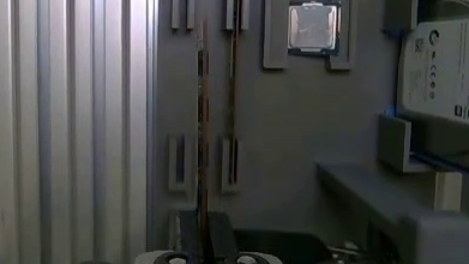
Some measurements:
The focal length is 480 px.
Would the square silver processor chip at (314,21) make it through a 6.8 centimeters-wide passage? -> yes
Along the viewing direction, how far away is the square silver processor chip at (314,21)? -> around 32.4 centimeters
